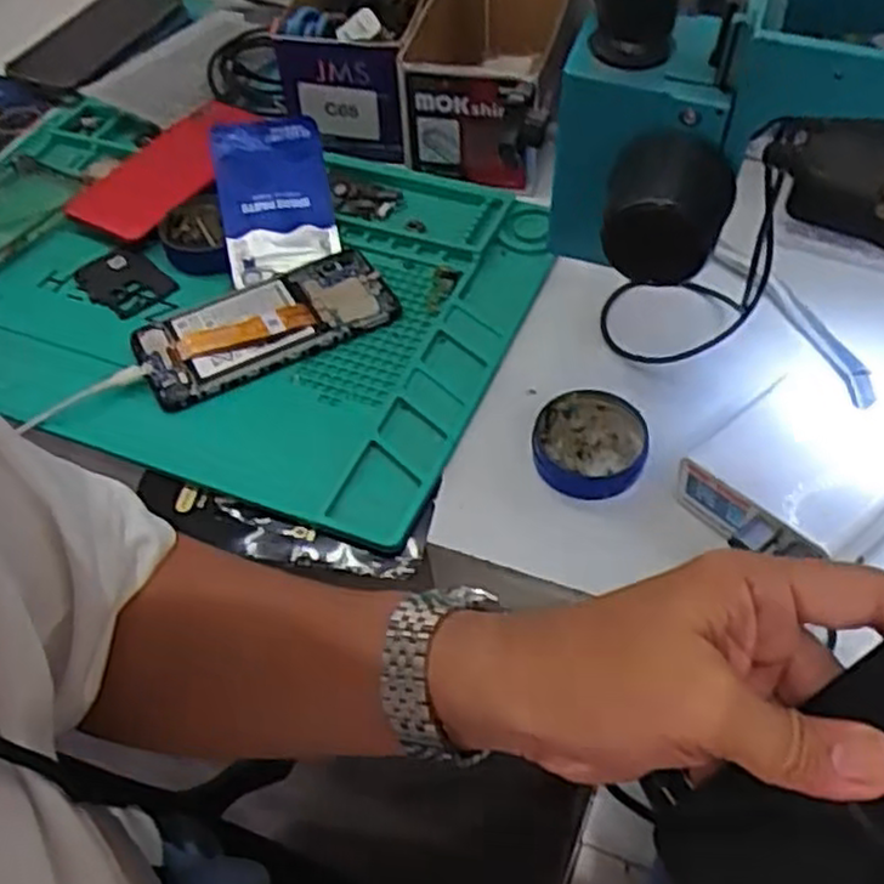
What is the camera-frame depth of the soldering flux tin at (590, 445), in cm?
49.5
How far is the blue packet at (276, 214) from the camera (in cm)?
62.0
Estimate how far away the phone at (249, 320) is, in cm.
56.7
